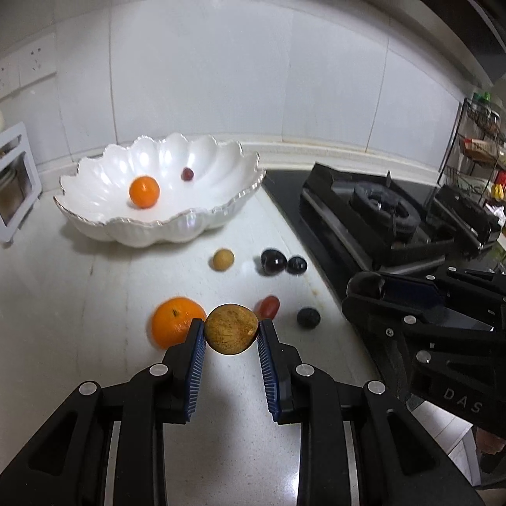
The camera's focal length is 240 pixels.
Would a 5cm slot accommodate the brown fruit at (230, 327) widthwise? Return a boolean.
True
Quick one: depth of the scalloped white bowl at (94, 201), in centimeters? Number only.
29.8
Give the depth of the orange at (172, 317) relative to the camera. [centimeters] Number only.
17.1
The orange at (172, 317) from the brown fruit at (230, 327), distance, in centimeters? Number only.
7.7
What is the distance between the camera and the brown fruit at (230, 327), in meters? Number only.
0.108
